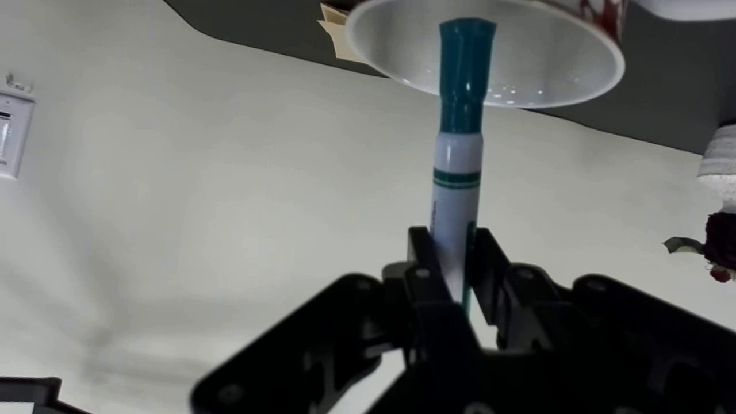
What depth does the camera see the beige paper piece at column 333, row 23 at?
approx. 362 mm
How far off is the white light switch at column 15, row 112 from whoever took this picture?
approx. 656 mm
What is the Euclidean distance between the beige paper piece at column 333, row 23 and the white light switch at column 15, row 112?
approx. 597 mm
